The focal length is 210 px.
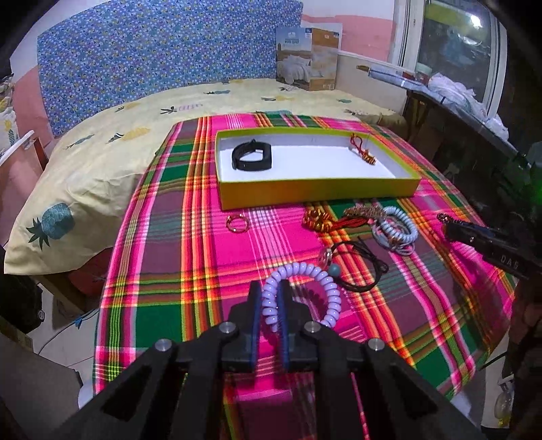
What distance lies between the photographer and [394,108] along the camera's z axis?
3.356 ft

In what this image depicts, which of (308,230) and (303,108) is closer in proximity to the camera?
(308,230)

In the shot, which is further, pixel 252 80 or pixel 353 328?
pixel 252 80

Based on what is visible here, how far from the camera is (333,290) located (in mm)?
131

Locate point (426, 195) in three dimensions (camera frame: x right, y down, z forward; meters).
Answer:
(0.264, -0.062, 0.270)

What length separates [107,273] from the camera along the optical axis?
14.7 cm

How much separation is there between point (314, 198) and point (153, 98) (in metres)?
1.243

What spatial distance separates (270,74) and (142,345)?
183.8 cm

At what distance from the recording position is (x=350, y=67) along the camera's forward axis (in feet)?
3.591

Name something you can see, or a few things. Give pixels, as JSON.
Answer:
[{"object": "lilac coil bracelet", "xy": [306, 291]}]

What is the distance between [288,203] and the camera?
220 mm

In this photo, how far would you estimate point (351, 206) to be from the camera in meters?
0.229

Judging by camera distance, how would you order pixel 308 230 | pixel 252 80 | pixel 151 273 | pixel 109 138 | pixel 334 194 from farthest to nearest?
pixel 252 80 > pixel 109 138 > pixel 334 194 > pixel 308 230 > pixel 151 273

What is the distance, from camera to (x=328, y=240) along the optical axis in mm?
191

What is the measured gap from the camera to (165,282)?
148mm

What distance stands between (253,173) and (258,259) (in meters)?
0.127

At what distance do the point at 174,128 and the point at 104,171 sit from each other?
22.0cm

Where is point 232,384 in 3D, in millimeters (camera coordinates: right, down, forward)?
(-22, 94, 103)
